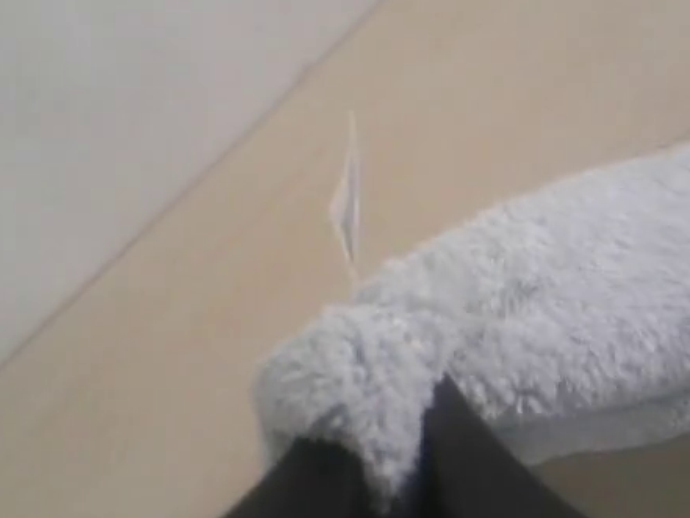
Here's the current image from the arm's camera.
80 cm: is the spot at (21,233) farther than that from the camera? No.
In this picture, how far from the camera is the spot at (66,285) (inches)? It's roughly 21.5 in from the lens.
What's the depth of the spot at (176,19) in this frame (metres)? Roughly 0.460 m.
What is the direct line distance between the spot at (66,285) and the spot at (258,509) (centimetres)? approx 50.3 cm
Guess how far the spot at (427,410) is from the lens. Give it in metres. It's 0.099 m away.
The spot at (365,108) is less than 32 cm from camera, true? No.
